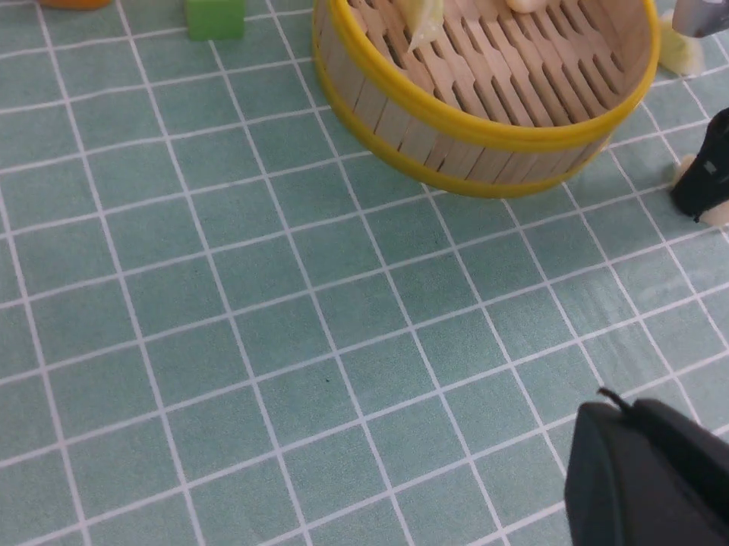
Q: please estimate depth for the pale-yellow dumpling at (683, 54)
Measure in centimetres. Number only.
A: 52.7
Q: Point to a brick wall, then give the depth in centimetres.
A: Not in this picture
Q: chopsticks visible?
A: No
